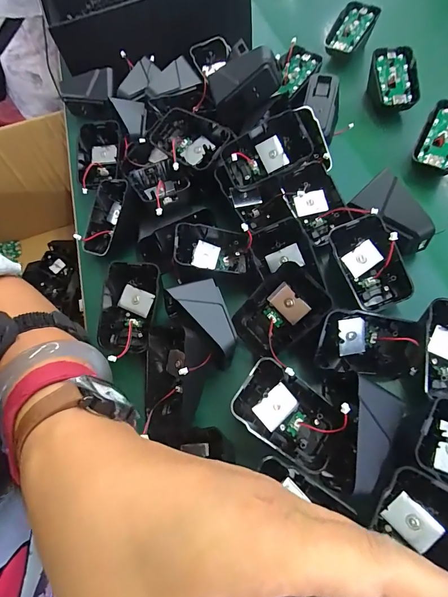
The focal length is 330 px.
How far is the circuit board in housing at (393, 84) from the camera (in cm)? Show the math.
Endpoints: (393, 48), (393, 113)
Actual size ≈ 7.2 cm
Apparent size = 113 - 48 = 65 px
Distance = focal length * actual size / apparent size = 330 * 7.2 / 65 = 36.6 cm
